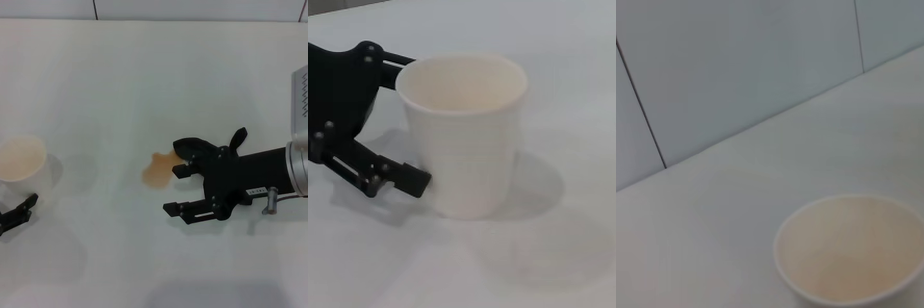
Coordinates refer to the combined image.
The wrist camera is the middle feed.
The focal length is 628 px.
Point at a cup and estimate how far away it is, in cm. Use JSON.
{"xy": [465, 132], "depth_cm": 34.4}
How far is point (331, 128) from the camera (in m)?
0.354
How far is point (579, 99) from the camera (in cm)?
49.4
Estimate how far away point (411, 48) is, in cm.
60.2
